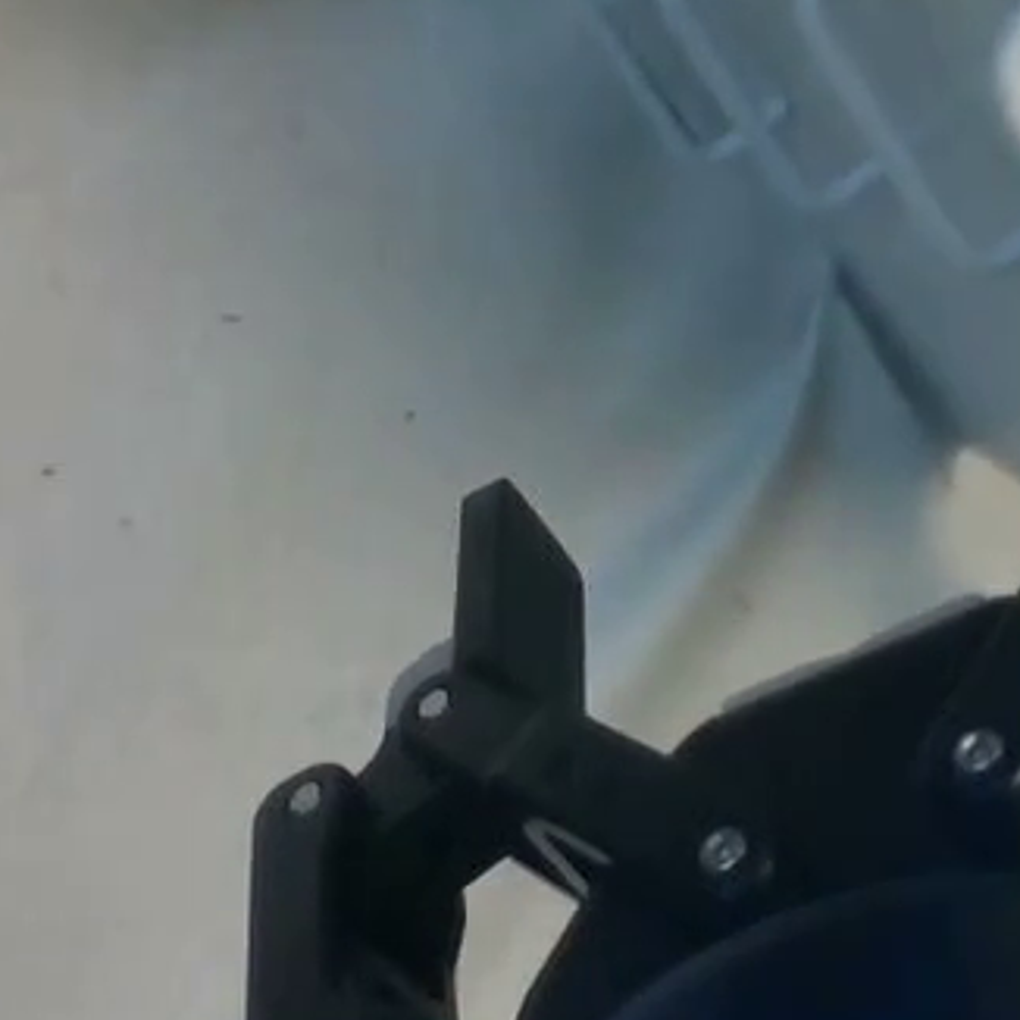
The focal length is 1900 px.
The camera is 51.7 cm above the table.
